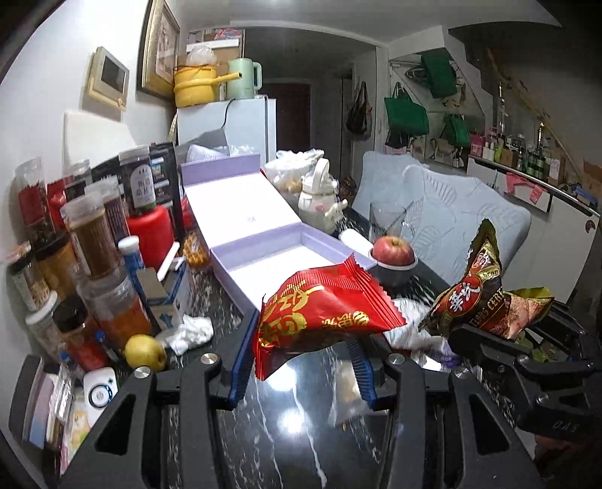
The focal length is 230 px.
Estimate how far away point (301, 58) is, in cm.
208.1
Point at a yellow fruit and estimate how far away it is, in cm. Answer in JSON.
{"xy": [145, 352], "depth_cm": 21.8}
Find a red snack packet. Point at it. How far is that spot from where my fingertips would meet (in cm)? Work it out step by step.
Where the fingertips would meet: at (299, 314), depth: about 13.1 cm
Red snack packet: at (324, 312), depth: about 8.5 cm
Ahead = object depth - fingertip depth = 8.5 - 13.1 = -4.6 cm
Right of the fingertips: about 0.9 cm
Down from the fingertips: about -1.3 cm
Straight-line distance = sqrt(ahead^2 + right^2 + down^2) = sqrt((-4.6)^2 + 0.9^2 + (-1.3)^2) = 4.9 cm
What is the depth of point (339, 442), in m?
0.179
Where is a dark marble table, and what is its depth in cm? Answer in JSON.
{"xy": [301, 433], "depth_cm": 19.1}
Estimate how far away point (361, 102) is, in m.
1.972
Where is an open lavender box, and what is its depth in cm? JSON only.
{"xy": [286, 260], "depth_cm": 49.1}
